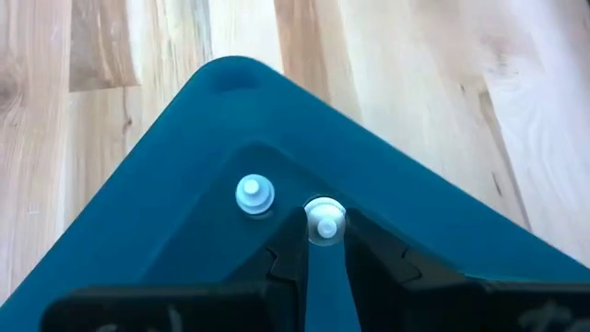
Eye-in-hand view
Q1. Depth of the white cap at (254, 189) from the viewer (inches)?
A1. 4.8 inches.

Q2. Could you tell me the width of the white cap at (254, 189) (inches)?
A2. 0.7 inches.

